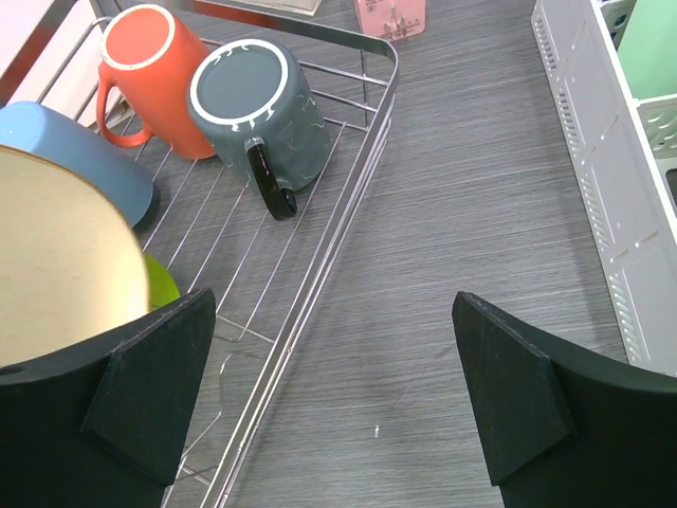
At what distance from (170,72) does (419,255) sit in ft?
0.75

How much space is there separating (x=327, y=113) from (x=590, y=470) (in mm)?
368

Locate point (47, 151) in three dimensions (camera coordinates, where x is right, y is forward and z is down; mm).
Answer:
(-198, 277, -69)

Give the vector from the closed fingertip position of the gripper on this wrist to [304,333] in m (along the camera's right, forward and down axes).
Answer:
(-0.026, 0.185, 0.047)

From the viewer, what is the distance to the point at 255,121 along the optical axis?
26.7 centimetres

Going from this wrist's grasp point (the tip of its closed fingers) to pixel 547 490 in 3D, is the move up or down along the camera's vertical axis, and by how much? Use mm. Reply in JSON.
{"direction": "down", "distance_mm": 30}

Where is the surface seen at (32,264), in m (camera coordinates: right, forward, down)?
(-0.151, 0.201, 0.005)

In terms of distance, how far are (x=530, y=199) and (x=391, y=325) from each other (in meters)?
0.15

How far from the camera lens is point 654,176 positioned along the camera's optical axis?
0.775 feet

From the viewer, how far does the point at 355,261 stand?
0.34 m

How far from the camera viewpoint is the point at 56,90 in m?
0.45

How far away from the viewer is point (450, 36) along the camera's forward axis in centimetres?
39.3

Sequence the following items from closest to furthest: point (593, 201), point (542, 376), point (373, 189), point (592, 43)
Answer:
point (542, 376) < point (592, 43) < point (593, 201) < point (373, 189)

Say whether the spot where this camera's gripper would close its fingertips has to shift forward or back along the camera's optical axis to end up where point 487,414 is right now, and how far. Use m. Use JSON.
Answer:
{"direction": "back", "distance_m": 0.033}

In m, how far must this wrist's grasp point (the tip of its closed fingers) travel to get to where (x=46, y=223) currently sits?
0.16

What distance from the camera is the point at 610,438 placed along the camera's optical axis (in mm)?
63

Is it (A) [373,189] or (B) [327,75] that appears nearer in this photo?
(A) [373,189]

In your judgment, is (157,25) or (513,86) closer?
(157,25)

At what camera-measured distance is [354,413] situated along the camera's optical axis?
1.017ft

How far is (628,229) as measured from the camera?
26.8 centimetres

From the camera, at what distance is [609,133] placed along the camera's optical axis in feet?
0.90

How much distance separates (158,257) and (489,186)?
0.982ft

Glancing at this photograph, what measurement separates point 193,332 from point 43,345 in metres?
0.12

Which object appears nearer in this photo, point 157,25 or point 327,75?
point 157,25

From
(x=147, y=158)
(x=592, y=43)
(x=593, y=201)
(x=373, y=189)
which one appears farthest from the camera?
(x=147, y=158)

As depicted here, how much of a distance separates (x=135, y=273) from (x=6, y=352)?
0.07 metres

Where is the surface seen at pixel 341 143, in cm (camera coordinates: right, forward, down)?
(0.1, 38.0, -10.1)
